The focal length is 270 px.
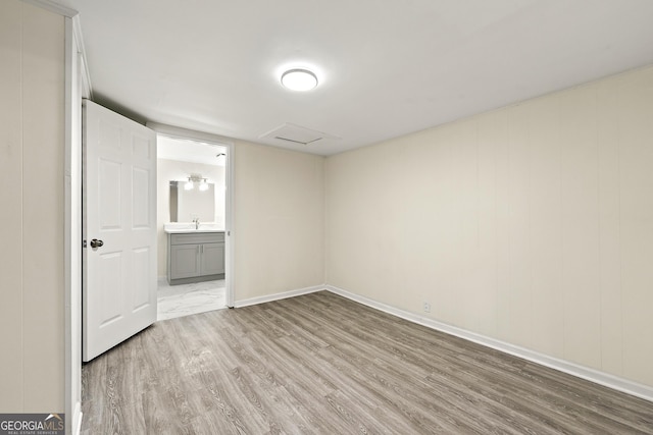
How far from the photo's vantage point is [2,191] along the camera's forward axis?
1.26 meters

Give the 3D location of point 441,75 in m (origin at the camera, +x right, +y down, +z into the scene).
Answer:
(0.89, -1.10, 2.09)

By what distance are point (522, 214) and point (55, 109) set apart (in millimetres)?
3457

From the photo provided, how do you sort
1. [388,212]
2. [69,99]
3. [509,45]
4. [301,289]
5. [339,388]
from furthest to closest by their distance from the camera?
1. [301,289]
2. [388,212]
3. [339,388]
4. [509,45]
5. [69,99]

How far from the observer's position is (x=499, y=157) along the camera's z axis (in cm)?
267

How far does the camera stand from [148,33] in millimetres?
1632

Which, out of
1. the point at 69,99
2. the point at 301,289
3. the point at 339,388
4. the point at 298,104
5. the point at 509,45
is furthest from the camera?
the point at 301,289

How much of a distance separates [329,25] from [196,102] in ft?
5.46

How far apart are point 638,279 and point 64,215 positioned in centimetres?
371

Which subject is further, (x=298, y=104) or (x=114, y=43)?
(x=298, y=104)

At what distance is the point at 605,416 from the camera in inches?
68.9

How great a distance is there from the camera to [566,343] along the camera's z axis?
2258 mm

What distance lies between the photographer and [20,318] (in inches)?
51.5

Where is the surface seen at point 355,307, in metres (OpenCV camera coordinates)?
(0.42, 1.30, 3.92)

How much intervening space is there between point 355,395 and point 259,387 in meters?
0.71

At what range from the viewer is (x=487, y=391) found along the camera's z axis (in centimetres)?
199

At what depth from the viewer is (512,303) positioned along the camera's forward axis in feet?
8.43

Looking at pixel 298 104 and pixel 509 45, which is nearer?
pixel 509 45

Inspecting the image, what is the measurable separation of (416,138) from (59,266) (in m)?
3.47

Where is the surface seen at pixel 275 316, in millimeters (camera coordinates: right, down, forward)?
(-654, 1281, 3494)

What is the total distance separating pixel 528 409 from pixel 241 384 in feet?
6.62

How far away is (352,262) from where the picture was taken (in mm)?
4348

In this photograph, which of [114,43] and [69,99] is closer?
[69,99]
